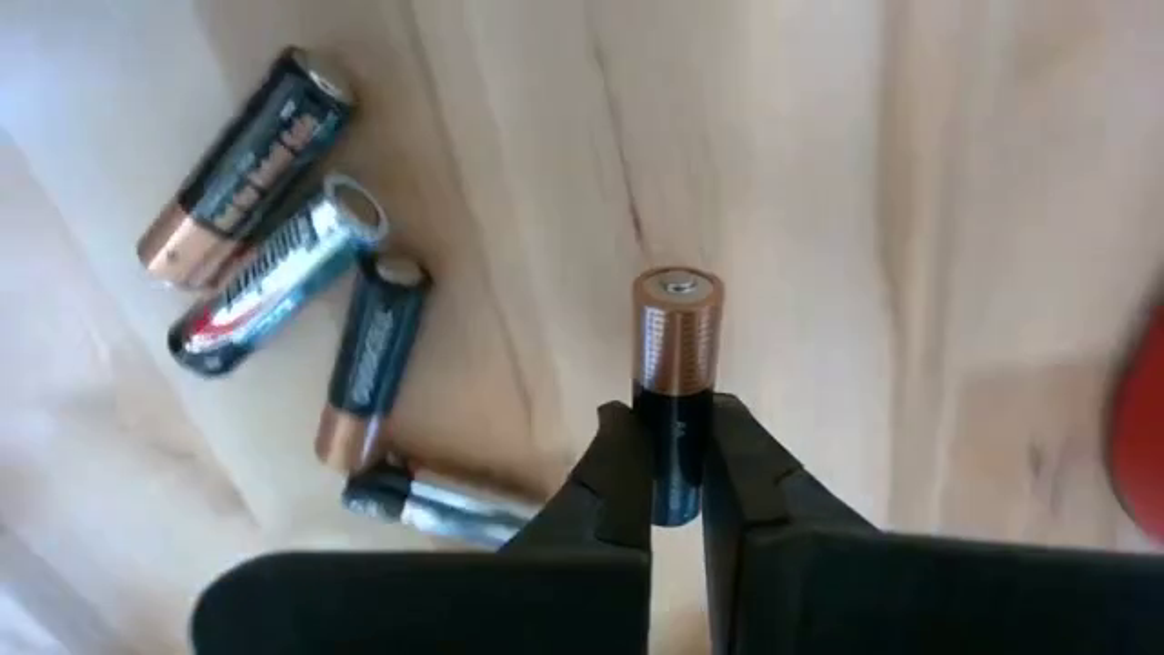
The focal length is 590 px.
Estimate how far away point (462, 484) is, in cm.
14.3
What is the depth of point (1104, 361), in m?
0.127
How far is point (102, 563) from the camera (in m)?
0.161
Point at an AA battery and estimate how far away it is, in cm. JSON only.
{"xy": [677, 292], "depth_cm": 9.0}
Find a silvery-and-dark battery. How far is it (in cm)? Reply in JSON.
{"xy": [397, 492], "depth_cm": 13.6}
